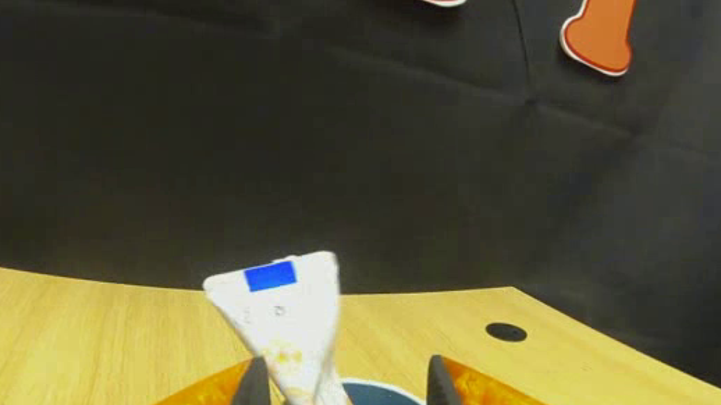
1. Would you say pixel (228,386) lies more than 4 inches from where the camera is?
Yes.
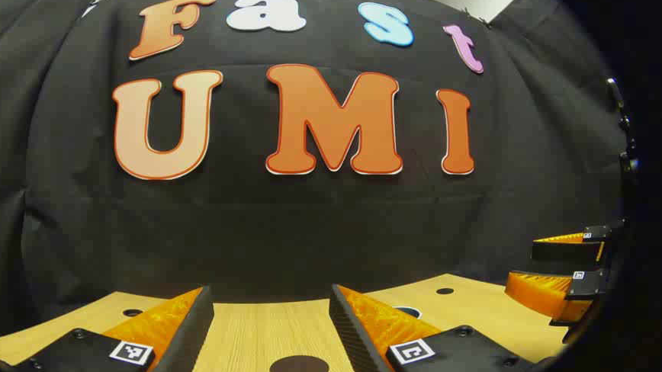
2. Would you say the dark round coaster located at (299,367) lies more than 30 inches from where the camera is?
No.
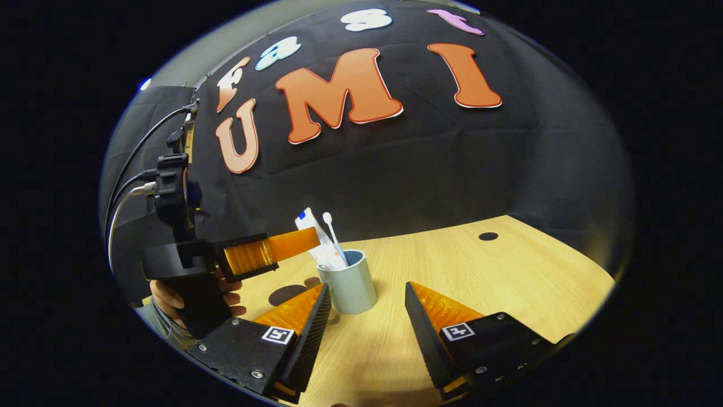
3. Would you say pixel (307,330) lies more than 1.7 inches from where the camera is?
Yes.
